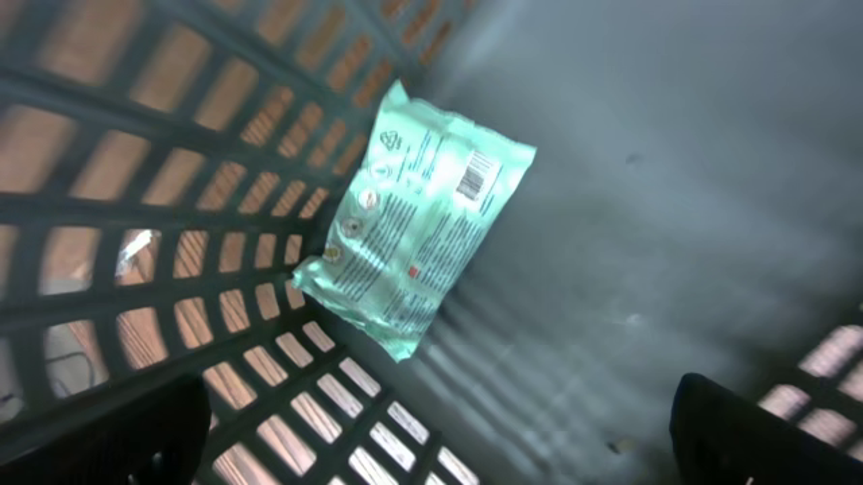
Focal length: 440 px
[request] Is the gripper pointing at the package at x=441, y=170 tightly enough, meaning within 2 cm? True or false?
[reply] true
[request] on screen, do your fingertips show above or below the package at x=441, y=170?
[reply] below
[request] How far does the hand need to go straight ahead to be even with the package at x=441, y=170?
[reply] around 15.1 cm
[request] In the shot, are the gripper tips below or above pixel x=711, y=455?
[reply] above
